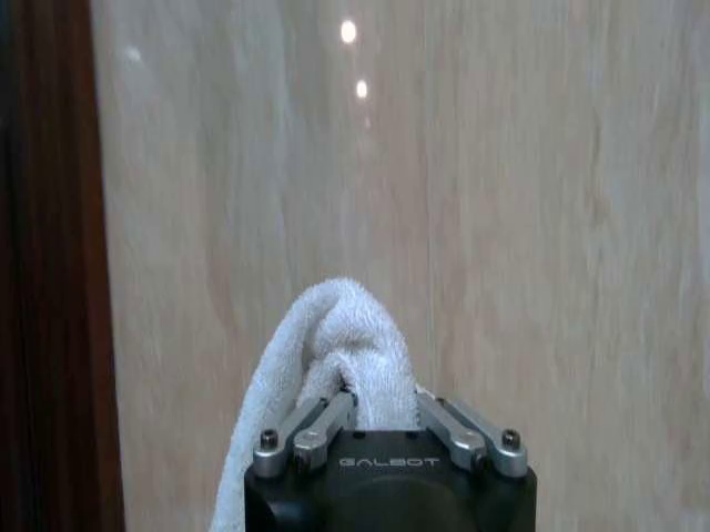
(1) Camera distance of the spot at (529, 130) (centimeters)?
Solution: 28.1cm
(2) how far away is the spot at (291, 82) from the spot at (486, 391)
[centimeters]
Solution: 23.9cm
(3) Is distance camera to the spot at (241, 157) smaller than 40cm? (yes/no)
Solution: yes
